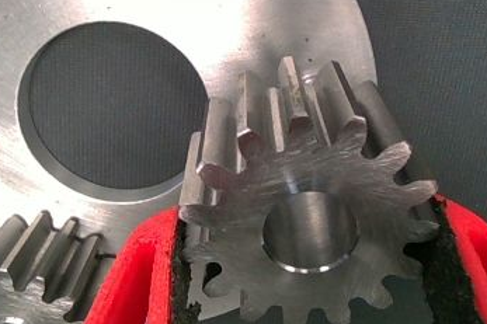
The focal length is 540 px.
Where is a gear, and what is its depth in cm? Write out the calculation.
Position in the image: (285, 180)
Opposite edges: (198, 262), (401, 137)
Apparent size = √((401 - 198)² + (262 - 137)²) = 238 px
Real size ≈ 3.7 cm
Distance from the camera = focal length × real size / apparent size = 540 × 3.7 / 238 = 8.4 cm
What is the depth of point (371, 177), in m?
0.081
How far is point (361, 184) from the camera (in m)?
0.081
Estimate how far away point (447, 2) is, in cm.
14.0
